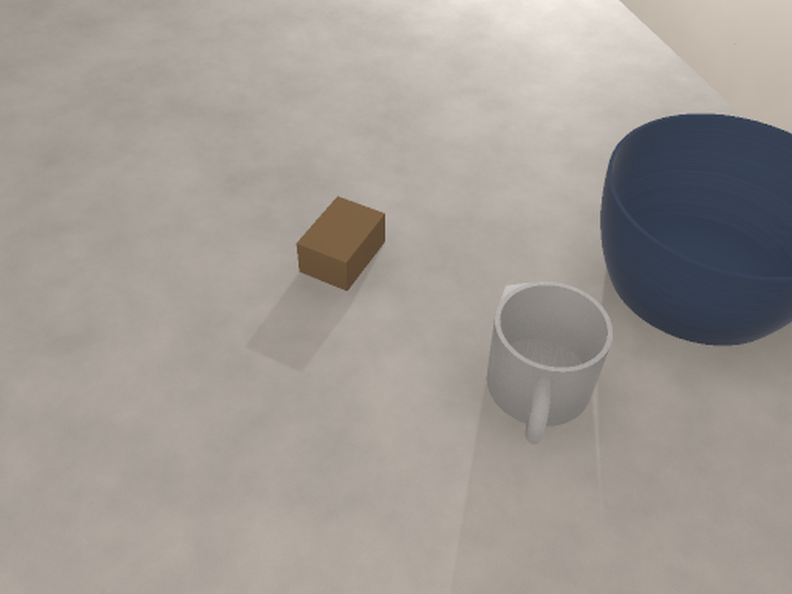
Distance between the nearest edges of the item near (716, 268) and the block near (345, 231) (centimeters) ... 15.6
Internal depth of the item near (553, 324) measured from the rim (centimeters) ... 5.3
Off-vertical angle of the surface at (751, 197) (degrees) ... 16
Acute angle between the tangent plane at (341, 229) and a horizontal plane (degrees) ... 0
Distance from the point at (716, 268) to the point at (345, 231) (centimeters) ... 25.3
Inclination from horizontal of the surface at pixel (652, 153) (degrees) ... 83
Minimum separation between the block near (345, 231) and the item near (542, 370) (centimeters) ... 11.7
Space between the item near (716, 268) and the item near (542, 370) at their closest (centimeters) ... 4.5
